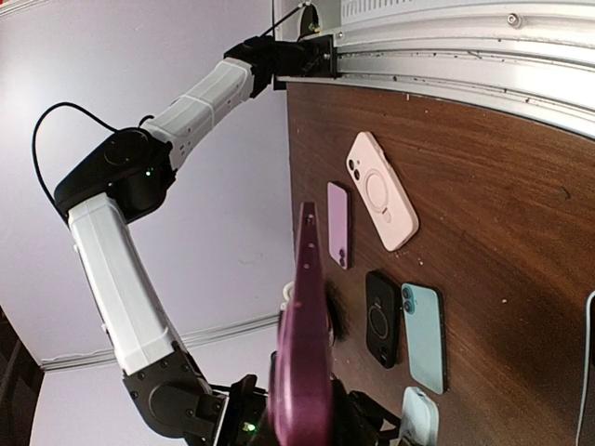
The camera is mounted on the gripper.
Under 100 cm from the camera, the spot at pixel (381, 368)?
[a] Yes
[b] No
a
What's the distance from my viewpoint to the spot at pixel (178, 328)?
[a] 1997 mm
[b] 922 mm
b
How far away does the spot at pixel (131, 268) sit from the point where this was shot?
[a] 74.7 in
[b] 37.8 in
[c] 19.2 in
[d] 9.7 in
d
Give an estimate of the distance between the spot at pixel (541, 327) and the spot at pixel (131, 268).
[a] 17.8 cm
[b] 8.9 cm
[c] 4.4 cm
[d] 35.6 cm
d
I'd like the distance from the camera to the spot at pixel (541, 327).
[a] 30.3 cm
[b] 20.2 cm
b
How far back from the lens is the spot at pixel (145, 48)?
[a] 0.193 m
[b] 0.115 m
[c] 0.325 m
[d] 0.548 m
d
